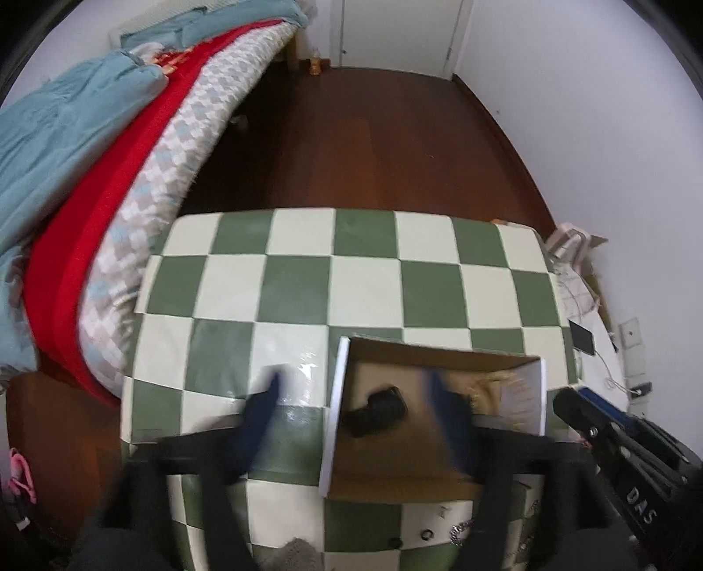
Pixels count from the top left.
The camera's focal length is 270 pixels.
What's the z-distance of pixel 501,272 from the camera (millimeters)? About 305 mm
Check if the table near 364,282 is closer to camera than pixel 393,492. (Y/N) N
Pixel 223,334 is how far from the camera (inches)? About 10.0 in
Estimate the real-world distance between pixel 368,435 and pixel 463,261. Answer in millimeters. About 224 mm
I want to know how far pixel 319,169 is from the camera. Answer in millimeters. About 957 mm
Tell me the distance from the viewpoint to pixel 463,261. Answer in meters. About 0.306 m
